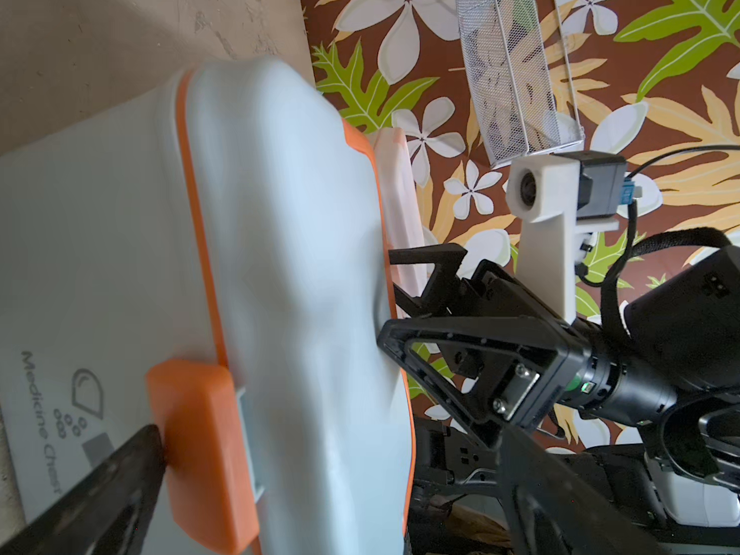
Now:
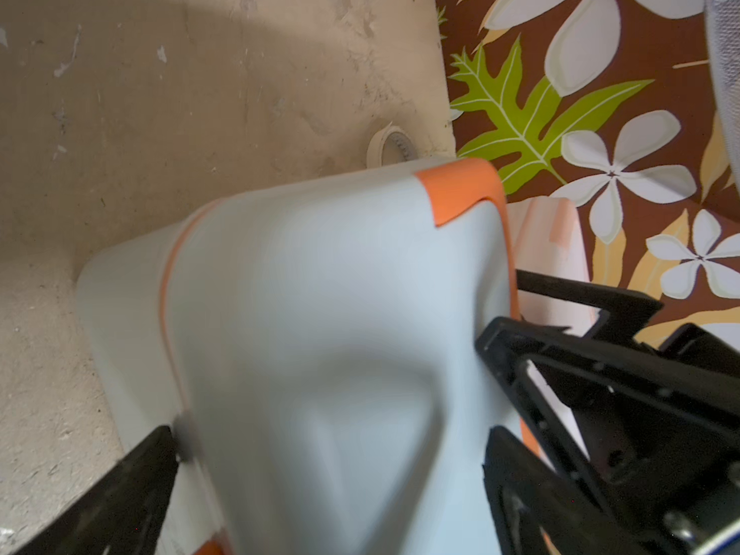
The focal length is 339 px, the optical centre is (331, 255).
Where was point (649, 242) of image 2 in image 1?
[445, 183]
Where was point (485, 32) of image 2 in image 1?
[336, 32]
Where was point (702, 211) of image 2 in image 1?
[469, 161]
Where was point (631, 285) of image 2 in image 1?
[438, 214]
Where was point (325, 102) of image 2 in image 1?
[232, 34]
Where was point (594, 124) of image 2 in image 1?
[409, 105]
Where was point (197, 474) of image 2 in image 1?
moved
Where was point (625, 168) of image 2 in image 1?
[428, 135]
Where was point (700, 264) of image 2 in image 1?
[471, 195]
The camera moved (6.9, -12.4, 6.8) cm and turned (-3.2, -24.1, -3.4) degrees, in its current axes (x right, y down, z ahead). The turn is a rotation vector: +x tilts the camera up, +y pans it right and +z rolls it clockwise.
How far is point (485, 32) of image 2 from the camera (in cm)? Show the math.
Same point in image 1: (336, 32)
Lens distortion: small, but non-square pixels can throw off triangulation
Depth by eye ~ 50.6 cm
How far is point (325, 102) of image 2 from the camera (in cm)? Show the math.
Same point in image 1: (232, 34)
Lens distortion: small, but non-square pixels can throw off triangulation
Depth by eye ~ 30.0 cm
